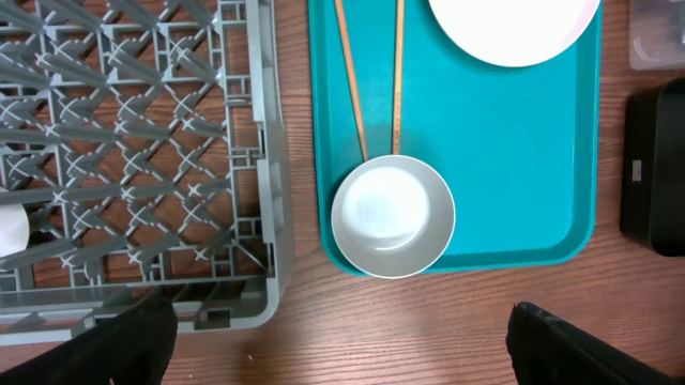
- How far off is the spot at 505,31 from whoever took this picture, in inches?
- 14.2 inches
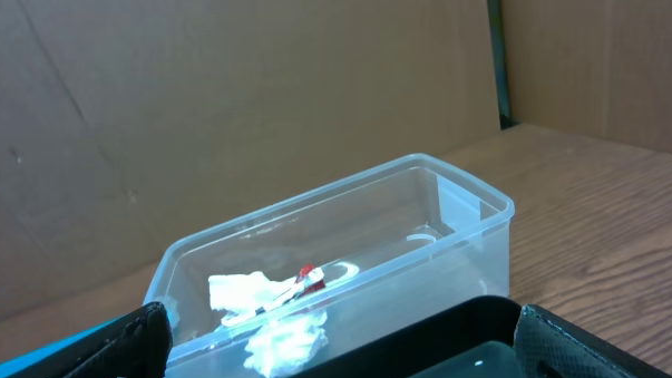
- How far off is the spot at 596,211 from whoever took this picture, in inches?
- 15.9 inches
